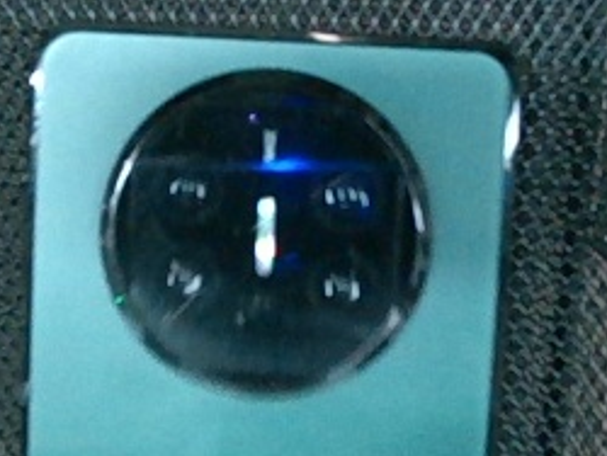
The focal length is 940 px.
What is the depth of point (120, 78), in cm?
13.5
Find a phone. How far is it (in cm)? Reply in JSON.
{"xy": [268, 217], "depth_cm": 13.3}
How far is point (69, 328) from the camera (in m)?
0.14
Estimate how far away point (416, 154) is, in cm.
13.5
